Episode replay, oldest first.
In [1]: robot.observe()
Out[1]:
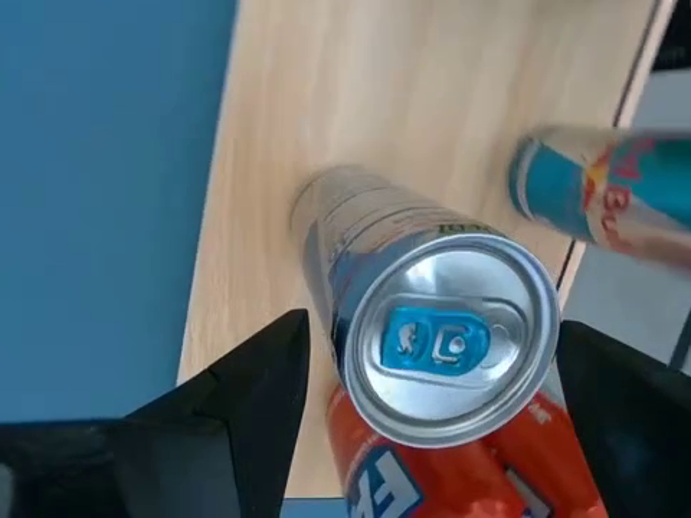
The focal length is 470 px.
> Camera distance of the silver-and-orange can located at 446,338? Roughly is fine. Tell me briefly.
Approximately 100 mm.
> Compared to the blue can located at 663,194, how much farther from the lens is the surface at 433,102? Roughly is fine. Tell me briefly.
Depth difference is 74 mm.
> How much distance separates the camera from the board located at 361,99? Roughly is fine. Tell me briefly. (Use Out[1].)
209 mm from the camera.
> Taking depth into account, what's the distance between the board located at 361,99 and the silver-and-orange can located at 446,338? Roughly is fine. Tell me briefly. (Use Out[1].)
I'd say 141 mm.
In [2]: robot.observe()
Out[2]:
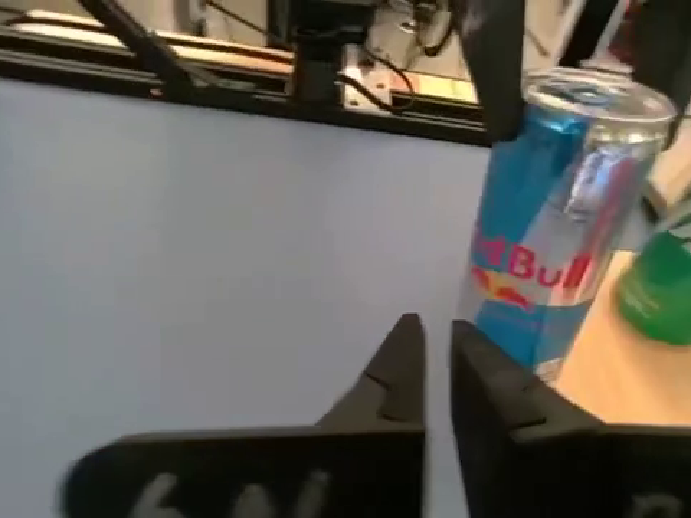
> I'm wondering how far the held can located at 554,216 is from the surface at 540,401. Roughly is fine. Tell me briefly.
I'd say 106 mm.
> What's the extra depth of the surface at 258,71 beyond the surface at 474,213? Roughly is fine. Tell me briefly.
My estimate is 80 mm.
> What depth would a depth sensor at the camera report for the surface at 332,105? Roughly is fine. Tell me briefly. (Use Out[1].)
It's roughly 207 mm from the lens.
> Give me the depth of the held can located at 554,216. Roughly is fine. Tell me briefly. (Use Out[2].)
That's 154 mm.
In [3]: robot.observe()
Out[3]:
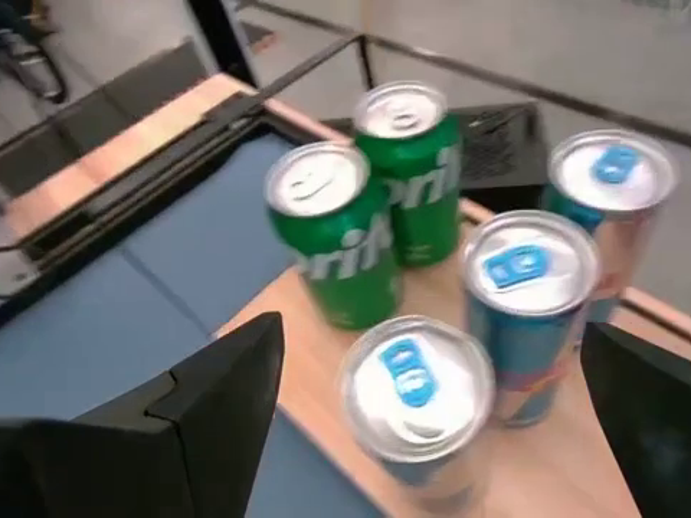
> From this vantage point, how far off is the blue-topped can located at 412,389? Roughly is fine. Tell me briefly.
Looks like 151 mm.
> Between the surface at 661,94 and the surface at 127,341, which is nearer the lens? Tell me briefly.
I'd say the surface at 127,341.
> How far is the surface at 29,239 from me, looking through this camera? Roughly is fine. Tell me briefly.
Roughly 499 mm from the viewpoint.
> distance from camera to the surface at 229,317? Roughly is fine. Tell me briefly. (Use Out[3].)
It's roughly 416 mm from the lens.
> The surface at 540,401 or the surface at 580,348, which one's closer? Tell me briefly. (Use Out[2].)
The surface at 540,401 is the nearer one.
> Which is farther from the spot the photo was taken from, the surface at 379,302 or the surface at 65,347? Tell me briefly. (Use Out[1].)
The more distant is the surface at 65,347.
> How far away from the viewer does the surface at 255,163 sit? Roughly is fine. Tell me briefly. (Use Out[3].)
Its depth is about 527 mm.
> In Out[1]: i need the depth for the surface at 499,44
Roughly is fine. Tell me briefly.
Somewhere near 213 mm.
